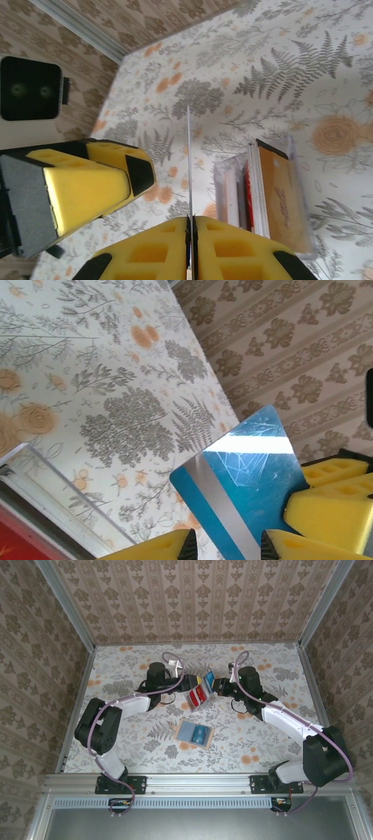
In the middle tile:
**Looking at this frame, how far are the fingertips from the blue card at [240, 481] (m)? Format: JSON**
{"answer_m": 0.034}

